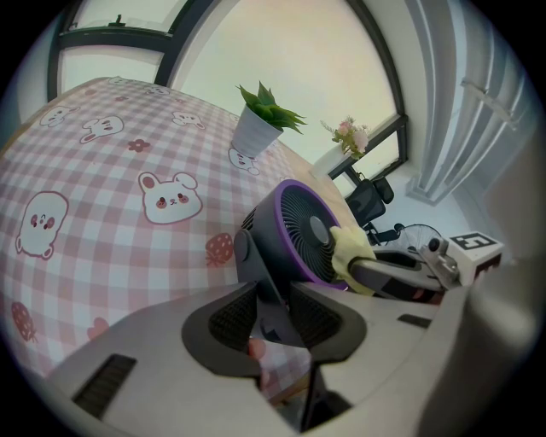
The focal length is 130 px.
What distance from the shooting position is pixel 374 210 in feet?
4.434

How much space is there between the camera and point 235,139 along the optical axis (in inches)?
10.53

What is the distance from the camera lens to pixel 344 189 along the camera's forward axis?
1706mm

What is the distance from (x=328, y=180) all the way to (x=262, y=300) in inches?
34.67

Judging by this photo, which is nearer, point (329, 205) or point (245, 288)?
point (245, 288)

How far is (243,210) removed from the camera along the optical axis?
20.4 centimetres

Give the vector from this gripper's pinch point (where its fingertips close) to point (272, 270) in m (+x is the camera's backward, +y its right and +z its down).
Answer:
(-0.012, -0.008, -0.002)

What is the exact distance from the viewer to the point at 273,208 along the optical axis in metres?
0.113

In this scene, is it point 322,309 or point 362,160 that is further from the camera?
point 362,160

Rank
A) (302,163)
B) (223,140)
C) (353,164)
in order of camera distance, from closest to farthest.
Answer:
1. (223,140)
2. (302,163)
3. (353,164)

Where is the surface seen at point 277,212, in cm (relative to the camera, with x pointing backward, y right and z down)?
(-11.1, 0.5, -0.5)

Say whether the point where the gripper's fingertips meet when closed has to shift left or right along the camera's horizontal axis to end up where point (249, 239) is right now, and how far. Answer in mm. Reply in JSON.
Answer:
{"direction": "left", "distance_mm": 32}

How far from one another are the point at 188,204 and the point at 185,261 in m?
0.074

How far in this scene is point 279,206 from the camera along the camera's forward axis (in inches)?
4.59

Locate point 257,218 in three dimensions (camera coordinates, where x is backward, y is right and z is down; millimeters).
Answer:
(-138, -16, 0)

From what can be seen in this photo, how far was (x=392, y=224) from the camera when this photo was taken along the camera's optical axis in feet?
6.900

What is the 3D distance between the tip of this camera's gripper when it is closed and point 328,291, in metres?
0.043

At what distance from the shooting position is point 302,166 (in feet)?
1.892

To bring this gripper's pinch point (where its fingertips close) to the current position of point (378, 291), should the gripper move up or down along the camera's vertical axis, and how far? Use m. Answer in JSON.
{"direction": "down", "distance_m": 0.023}

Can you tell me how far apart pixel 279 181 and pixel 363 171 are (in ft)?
5.852

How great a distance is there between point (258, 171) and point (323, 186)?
18.27 inches

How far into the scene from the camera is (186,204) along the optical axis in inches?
5.79

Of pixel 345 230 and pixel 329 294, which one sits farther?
pixel 345 230

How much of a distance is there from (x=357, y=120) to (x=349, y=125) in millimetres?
809

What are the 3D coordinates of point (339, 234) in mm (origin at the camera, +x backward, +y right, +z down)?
(-120, 68, 16)

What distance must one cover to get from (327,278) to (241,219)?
0.142m

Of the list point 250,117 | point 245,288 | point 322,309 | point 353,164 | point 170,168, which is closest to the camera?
point 322,309
